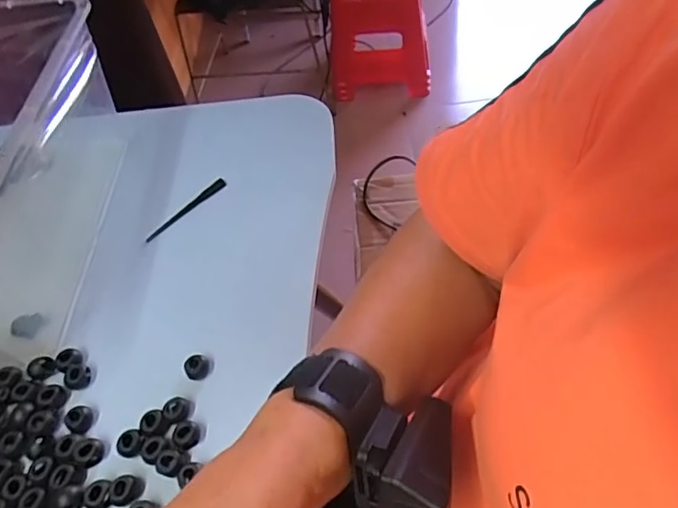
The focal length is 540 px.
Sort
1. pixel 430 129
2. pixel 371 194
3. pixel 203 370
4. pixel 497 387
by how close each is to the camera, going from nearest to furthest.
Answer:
pixel 497 387 < pixel 203 370 < pixel 371 194 < pixel 430 129

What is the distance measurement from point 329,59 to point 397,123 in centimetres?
37.7

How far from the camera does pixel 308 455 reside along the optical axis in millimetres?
235

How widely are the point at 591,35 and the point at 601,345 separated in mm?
119

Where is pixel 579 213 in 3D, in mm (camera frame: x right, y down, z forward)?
(94, -16, 201)

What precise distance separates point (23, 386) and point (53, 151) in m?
0.245

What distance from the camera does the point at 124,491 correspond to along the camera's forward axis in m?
0.371

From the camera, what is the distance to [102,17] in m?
1.498

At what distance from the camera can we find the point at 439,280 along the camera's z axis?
321mm

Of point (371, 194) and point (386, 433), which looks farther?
point (371, 194)

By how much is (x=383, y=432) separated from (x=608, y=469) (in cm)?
11.3

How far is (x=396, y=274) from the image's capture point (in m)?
0.322

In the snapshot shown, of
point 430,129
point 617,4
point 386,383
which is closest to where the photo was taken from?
point 617,4

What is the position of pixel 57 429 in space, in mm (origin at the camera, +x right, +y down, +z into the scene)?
(-193, 119, 405)

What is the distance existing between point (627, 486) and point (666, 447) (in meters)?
0.018

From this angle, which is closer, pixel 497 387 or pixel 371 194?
pixel 497 387

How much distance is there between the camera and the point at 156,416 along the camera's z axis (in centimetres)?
39.5

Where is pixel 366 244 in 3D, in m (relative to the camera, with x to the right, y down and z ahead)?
(0.042, -0.016, 0.774)

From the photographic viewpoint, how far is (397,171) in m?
0.838

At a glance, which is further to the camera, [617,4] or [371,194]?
[371,194]

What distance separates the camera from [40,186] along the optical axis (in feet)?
1.766

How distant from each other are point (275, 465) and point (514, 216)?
14.9 cm

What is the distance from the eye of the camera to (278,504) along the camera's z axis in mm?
220
